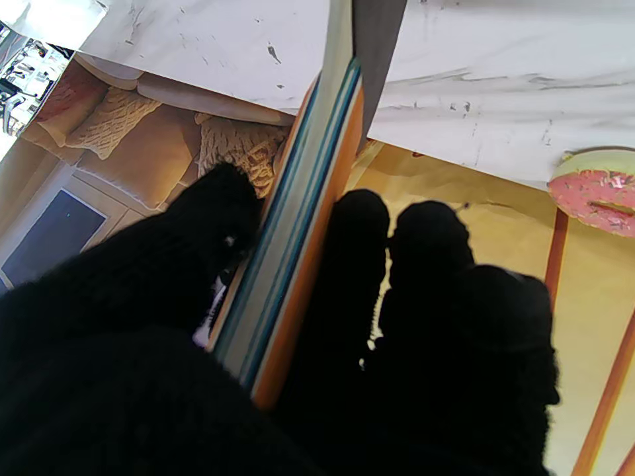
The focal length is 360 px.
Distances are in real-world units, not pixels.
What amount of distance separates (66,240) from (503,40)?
2.454ft

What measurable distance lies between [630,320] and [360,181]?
312 millimetres

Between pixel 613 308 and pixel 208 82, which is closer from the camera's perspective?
pixel 613 308

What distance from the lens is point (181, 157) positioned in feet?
2.09

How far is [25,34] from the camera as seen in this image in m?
0.68

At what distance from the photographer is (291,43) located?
35.5cm

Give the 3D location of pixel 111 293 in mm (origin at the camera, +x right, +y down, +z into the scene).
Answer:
(-36, 10, 60)

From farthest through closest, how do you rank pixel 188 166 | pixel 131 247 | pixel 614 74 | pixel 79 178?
1. pixel 79 178
2. pixel 188 166
3. pixel 614 74
4. pixel 131 247

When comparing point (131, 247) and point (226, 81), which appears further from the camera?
point (226, 81)

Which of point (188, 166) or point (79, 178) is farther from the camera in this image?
point (79, 178)

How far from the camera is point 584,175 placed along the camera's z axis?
0.30m

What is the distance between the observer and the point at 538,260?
40.5 centimetres

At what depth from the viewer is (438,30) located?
26.9 cm

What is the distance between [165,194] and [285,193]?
58.1cm

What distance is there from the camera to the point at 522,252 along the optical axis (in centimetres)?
41.3

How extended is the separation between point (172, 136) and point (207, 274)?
0.68 metres

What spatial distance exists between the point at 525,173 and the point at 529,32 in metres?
0.16

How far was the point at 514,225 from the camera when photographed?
426mm

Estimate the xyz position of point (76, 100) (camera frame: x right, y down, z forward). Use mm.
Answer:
(-614, -350, 856)

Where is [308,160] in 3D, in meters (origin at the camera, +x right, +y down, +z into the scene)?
(-0.003, -0.020, 0.095)

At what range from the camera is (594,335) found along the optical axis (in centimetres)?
36.6

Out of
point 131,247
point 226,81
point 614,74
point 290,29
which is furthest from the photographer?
point 226,81

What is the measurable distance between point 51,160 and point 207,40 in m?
0.65
